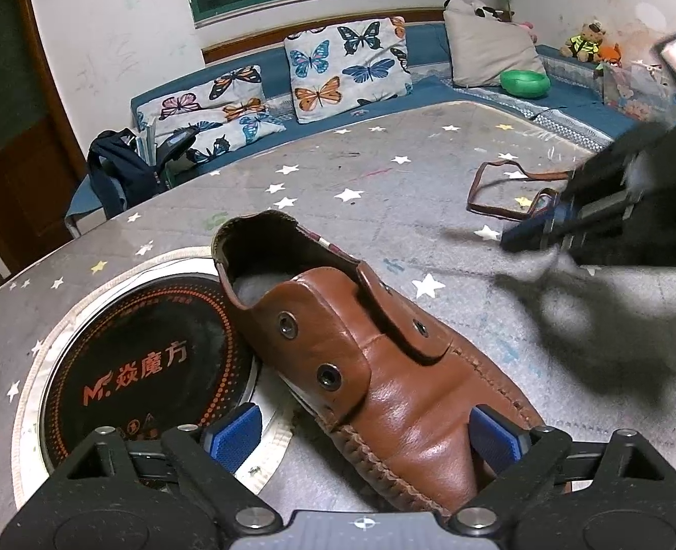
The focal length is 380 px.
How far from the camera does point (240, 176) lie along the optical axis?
500 mm

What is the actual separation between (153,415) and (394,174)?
34.8cm

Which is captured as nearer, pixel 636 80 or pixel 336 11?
pixel 636 80

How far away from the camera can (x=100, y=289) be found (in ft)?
1.218

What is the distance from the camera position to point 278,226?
9.62 inches

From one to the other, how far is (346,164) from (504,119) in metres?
0.284

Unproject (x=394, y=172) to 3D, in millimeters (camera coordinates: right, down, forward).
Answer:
(64, -120, 427)

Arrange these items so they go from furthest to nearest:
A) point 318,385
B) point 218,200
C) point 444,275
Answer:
point 218,200 → point 444,275 → point 318,385

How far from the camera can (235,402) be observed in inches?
9.34

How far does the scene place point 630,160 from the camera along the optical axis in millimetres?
174

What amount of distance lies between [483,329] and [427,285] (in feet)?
0.191

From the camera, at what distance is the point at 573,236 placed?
184mm

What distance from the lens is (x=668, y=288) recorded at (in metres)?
0.229

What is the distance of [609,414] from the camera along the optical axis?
0.172m

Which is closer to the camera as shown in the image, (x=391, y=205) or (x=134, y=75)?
(x=391, y=205)

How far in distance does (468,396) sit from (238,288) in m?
0.168

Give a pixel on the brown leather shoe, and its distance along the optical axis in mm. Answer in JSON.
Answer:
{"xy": [394, 392], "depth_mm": 153}

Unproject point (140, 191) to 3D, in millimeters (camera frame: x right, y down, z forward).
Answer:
(-646, -286, 1100)
